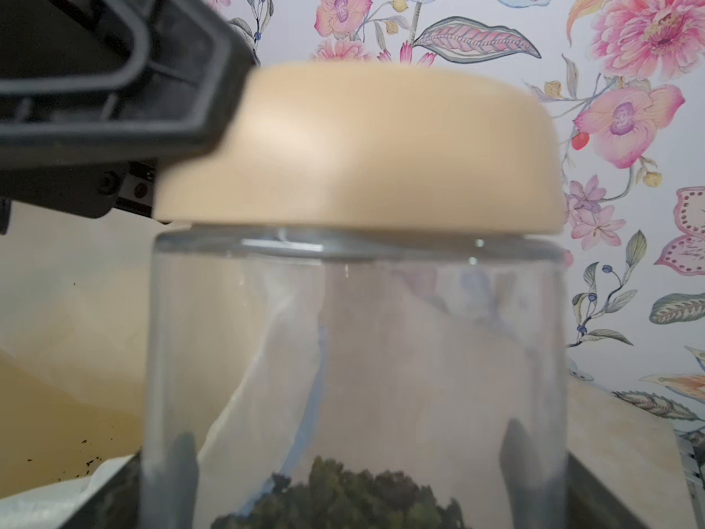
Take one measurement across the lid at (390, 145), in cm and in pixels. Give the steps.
Physical span ≈ 5.4 cm
Edges: (224, 139), (558, 153)
Span in pixels = sqrt((558 - 224)^2 + (153 - 139)^2) = 334 px
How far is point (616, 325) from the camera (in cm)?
56.6
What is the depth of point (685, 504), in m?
0.486
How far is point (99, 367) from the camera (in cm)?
37.4
